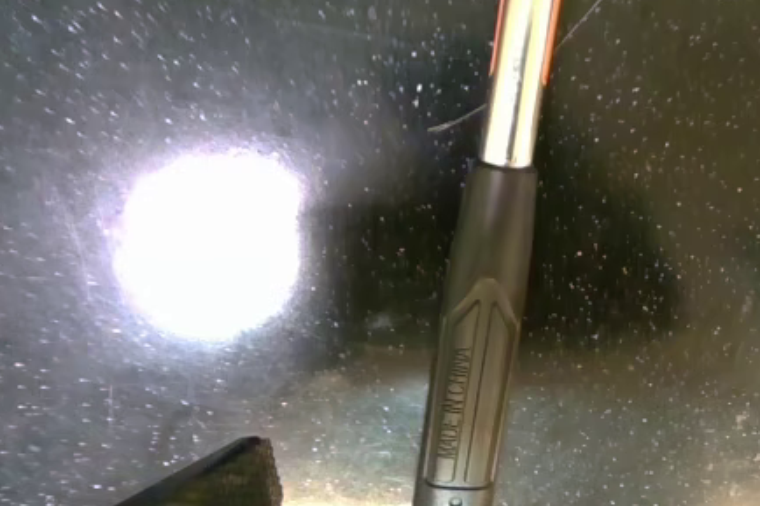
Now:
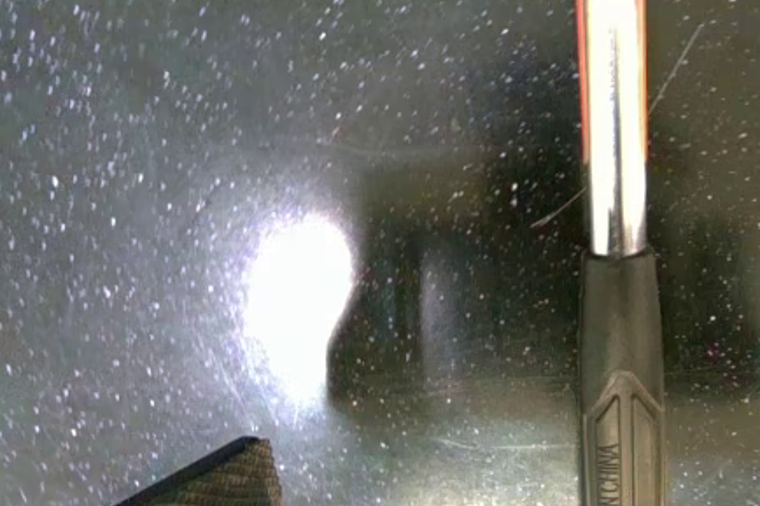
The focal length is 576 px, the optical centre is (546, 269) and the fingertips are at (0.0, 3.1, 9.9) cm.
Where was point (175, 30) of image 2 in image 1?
out of view
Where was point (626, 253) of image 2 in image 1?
[511, 165]
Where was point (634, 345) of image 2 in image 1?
[503, 258]
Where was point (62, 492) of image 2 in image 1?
out of view
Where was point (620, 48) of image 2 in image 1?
out of view
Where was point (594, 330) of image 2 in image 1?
[468, 234]
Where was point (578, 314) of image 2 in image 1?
[456, 222]
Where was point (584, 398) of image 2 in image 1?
[447, 300]
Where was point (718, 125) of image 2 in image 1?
[616, 75]
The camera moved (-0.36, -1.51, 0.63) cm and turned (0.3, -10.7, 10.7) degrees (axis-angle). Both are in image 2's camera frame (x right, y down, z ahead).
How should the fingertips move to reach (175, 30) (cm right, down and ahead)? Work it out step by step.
Match in image 1: out of view, so can't triangulate
Estimated depth ≈ 9.7 cm
Right of the camera = (x − centre x) × depth ÷ focal length = (175 − 546) × 9.7 ÷ 576 = -6.2 cm
Down from the camera = (y − centre y) × depth ÷ focal length = (30 − 269) × 9.7 ÷ 576 = -4.0 cm
From the fingertips = (right, down, depth) − fingertips = (-6.2, -4.0, 9.7) − (0.0, 3.1, 9.9) = (-6.2, -7.1, -0.2) cm
Would closing now pinch that exact spot? no
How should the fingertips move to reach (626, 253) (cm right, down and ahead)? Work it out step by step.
Match in image 1: (511, 165)
Lens distortion: small
Without the rotation = (511, 165) rotated by (-0.3, 10.7, -10.7) degrees = (600, 166)
Disparity in y = 166 − 253 = -87 px
Pixels from centre = 166 − 269 = -103 px
Depth = (focal length × move down − pixels from centre × move ahead) ÷ disparity = (576 × (-1.51) − (-103) × 0.63) ÷ (-87) = (-869.76 − (-64.89)) ÷ (-87) = -804.87 ÷ (-87) = 9.3 cm
Right of the camera = (x − centre x) × depth ÷ focal length = (626 − 546) × 9.3 ÷ 576 = 1.3 cm
Down from the camera = (y − centre y) × depth ÷ focal length = (253 − 269) × 9.3 ÷ 576 = -0.3 cm
From the fingertips = (right, down, depth) − fingertips = (1.3, -0.3, 9.3) − (0.0, 3.1, 9.9) = (1.3, -3.4, -0.6) cm
Would closing now pinch that exact spot? no
